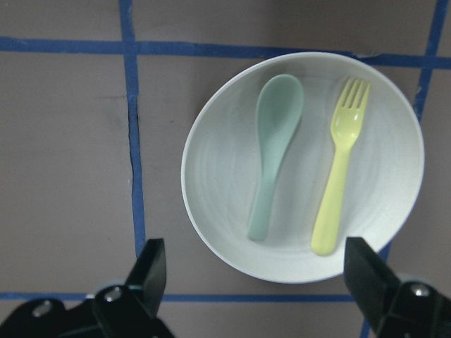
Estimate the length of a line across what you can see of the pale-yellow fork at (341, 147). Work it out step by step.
Physical size ~ 15.9 cm
Opposite edges: (318, 254), (356, 79)
Size in the image = sqrt((356 - 318)**2 + (254 - 79)**2) = 179 px
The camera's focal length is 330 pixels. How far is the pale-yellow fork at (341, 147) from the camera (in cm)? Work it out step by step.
Depth = focal length * physical size / size in the image = 330 * 15.9 / 179 = 29.3 cm
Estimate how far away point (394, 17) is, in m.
0.25
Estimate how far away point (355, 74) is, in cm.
25.3
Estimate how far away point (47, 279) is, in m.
0.32
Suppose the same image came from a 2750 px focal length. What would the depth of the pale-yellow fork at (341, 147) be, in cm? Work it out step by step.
Depth = focal length * physical size / size in the image = 2750 * 15.9 / 179 = 244.3 cm
